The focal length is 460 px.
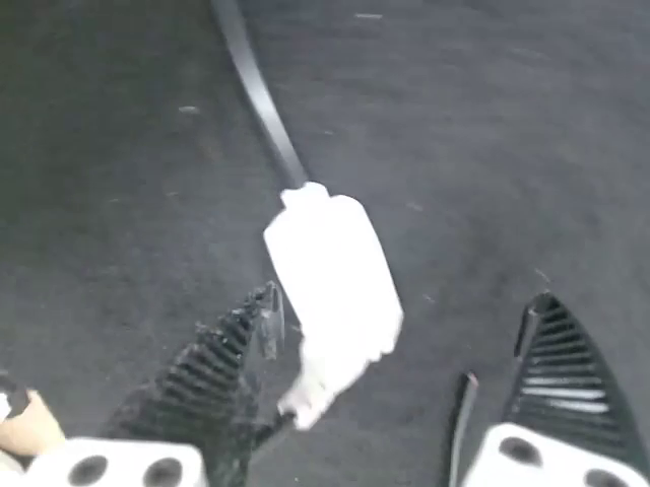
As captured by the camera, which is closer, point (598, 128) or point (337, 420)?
point (598, 128)

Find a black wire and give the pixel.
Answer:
(255, 91)

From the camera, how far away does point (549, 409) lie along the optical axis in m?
0.08

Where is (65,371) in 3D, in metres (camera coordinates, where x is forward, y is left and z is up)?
(0.187, 0.102, -0.054)

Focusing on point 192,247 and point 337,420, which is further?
point 337,420

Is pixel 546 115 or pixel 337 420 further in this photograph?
pixel 337 420

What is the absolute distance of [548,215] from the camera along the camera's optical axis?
6.21 inches

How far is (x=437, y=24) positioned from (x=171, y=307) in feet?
0.43

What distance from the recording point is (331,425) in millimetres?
203

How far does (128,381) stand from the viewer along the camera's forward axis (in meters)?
0.19

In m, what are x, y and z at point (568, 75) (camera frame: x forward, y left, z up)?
(0.137, -0.073, 0.048)

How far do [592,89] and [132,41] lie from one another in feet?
0.45

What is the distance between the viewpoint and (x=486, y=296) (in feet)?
0.57

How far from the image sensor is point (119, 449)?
0.07 meters

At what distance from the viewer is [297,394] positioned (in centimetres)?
19.4

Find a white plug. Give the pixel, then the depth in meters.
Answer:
(330, 289), 0.169 meters

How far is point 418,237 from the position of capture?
0.16 meters

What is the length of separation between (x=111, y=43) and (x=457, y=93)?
0.10 meters

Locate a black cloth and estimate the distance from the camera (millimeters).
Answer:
[488,122], 143 millimeters

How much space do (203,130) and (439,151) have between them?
75mm
